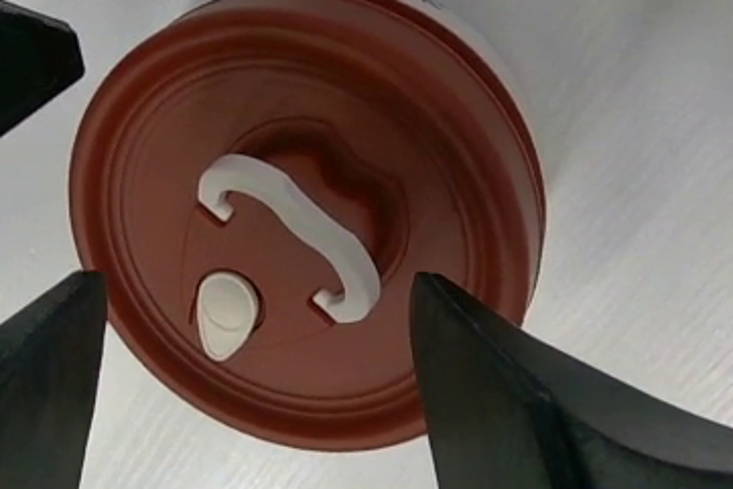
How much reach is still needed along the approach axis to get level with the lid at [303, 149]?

36 mm

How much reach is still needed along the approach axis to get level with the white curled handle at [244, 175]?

25 mm

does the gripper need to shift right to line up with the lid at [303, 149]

yep

